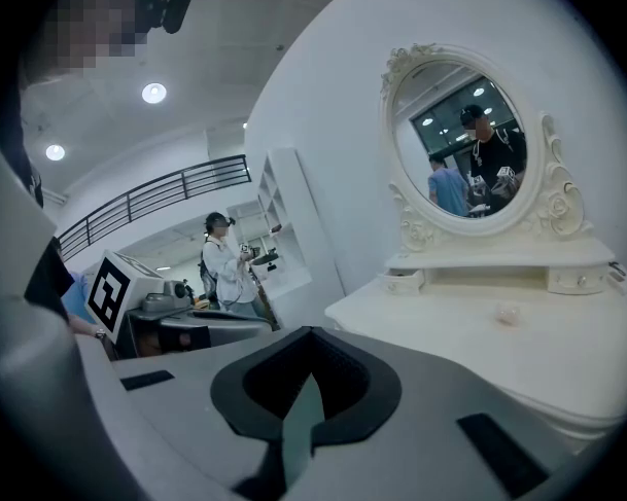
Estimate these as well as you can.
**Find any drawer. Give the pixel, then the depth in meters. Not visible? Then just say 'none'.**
<407, 282>, 0.48 m

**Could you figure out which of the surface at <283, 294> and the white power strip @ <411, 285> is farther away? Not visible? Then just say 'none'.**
none

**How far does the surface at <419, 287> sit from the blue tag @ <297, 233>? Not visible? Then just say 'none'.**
none

